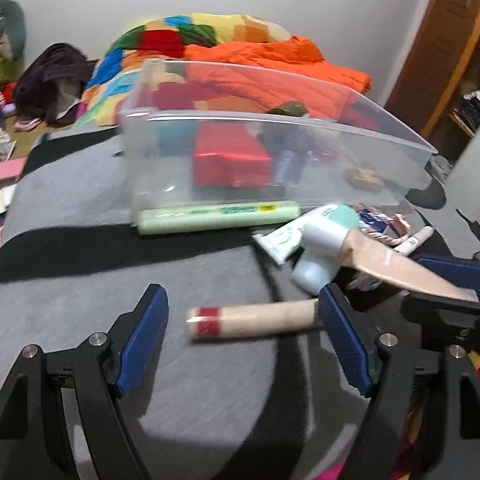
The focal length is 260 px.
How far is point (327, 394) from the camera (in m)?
0.101
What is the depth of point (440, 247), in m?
0.200
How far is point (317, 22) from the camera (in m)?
1.427
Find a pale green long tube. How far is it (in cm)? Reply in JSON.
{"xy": [219, 217], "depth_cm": 16.0}
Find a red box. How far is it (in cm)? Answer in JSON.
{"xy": [231, 157], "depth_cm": 14.5}
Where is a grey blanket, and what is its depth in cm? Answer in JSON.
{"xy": [119, 286], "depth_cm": 12.5}
